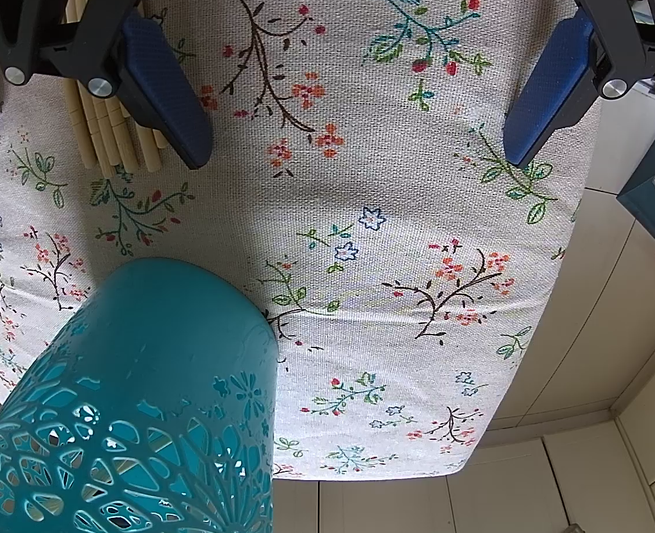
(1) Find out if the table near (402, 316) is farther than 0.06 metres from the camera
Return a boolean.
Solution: true
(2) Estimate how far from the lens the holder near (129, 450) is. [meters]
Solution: approx. 0.077 metres
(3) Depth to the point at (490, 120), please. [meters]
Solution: approx. 0.104 metres
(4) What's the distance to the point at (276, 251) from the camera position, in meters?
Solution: approx. 0.138 metres
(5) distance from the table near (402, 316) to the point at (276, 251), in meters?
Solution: approx. 0.062 metres
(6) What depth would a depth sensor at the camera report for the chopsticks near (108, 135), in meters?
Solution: approx. 0.104 metres
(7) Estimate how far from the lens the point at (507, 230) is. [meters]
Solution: approx. 0.129 metres
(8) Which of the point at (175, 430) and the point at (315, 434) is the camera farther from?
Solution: the point at (315, 434)
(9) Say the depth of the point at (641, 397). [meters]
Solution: approx. 0.899 metres
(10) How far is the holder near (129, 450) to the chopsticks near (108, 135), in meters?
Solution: approx. 0.102 metres
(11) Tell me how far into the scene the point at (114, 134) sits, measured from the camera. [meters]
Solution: approx. 0.104 metres
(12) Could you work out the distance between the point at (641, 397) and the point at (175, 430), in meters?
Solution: approx. 1.539 metres
